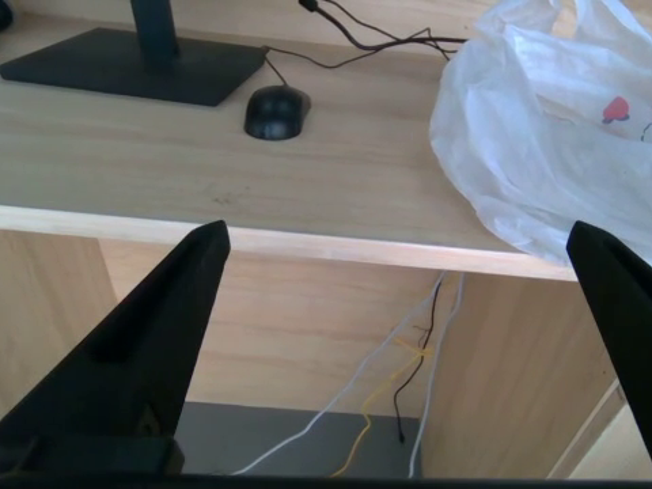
Depth reading at the surface at [64, 250]?
[A] 1.333 m
[B] 0.861 m
[C] 2.063 m
[D] 0.556 m
B

How far is the surface at [472, 345] from where the picture was taken?
[A] 0.500 m
[B] 0.200 m
[C] 0.317 m
[D] 0.790 m
D

At what distance from the camera does the surface at [44, 83] appear?
[A] 0.483 m
[B] 0.322 m
A

how far between the surface at [472, 345] and the surface at [114, 405]
[A] 1.685 m
[B] 0.372 m
[C] 0.792 m
C

How much distance lies between the surface at [611, 139] and the surface at [64, 250], point to point?
[A] 1.325 m
[B] 1.954 m
[C] 0.898 m
C

